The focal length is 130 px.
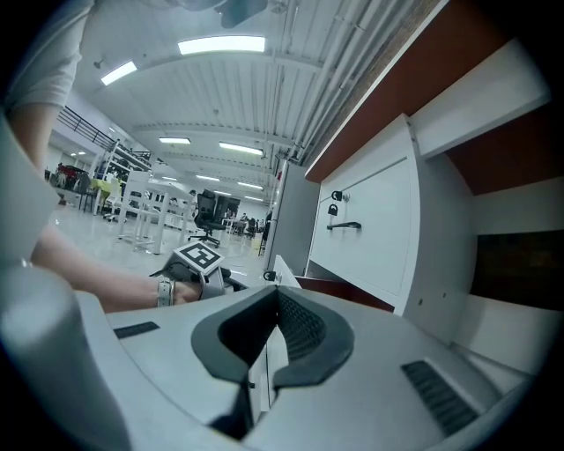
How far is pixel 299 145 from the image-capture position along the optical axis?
8.917ft

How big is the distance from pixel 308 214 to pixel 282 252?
597mm

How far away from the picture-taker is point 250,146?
3.349 metres

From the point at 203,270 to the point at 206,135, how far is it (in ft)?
14.069

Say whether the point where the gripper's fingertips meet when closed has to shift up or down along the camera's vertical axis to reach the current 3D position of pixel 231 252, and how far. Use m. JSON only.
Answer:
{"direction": "down", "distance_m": 0.519}

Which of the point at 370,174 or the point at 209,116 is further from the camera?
the point at 209,116

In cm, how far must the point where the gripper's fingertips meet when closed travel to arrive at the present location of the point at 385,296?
14.3

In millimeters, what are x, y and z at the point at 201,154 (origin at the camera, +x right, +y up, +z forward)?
(-2835, 2412, 4109)

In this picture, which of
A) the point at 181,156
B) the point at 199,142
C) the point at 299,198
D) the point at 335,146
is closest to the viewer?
the point at 335,146

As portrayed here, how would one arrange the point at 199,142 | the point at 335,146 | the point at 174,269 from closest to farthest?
the point at 174,269, the point at 335,146, the point at 199,142

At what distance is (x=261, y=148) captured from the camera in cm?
346.1

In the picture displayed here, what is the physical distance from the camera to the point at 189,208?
64.60 inches

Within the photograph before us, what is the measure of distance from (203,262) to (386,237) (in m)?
0.267

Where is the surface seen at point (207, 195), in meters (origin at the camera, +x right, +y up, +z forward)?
(-1.595, 0.579, 2.698)

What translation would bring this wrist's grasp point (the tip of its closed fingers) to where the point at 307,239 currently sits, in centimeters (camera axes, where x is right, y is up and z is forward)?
(35.7, -17.7, 158.8)

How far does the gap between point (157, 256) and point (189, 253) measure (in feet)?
4.997

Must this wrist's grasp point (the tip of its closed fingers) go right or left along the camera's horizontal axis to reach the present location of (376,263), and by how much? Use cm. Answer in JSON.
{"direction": "right", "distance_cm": 14.1}

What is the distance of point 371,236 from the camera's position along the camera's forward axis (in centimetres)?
18.0

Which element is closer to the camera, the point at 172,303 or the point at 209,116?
the point at 172,303

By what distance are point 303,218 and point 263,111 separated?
2.443 meters

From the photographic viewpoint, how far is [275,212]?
5.529 ft

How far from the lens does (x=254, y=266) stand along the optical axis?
182.3 centimetres

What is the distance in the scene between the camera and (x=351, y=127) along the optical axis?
19.3 cm

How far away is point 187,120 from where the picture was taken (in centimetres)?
257.6

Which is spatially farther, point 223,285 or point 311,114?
point 311,114

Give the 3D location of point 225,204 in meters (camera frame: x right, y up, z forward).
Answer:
(-2.001, 0.606, 4.638)

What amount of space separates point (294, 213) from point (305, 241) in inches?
15.32
